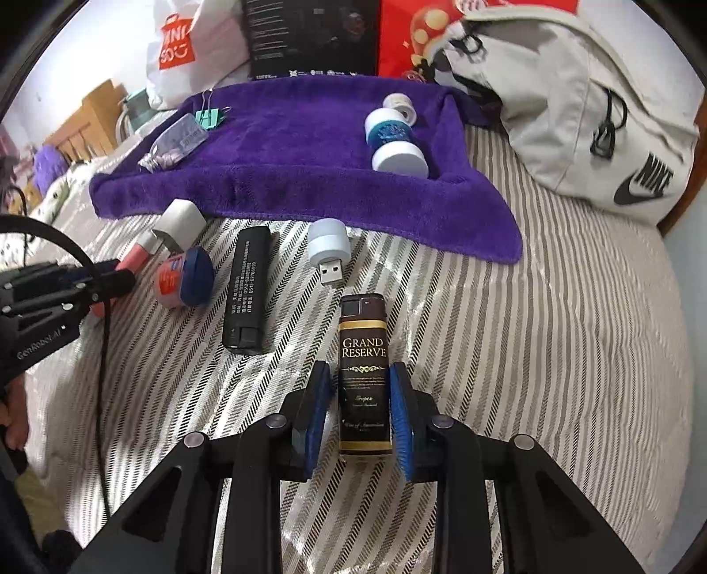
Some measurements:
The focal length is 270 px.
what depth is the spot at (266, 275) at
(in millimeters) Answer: ~146 millimeters
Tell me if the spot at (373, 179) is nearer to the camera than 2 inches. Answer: no
